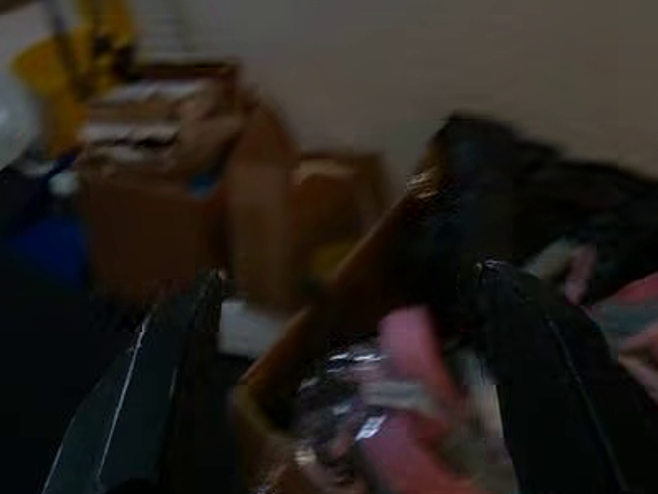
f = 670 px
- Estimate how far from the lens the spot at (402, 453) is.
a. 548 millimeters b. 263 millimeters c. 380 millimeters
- a
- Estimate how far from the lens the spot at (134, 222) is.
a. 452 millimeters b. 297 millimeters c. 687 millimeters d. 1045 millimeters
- d
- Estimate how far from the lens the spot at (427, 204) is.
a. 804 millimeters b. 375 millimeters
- a
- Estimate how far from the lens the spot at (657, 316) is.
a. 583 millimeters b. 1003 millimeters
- a
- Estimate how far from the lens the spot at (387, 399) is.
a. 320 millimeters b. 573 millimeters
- b
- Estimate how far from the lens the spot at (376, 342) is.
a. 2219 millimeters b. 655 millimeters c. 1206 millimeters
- b
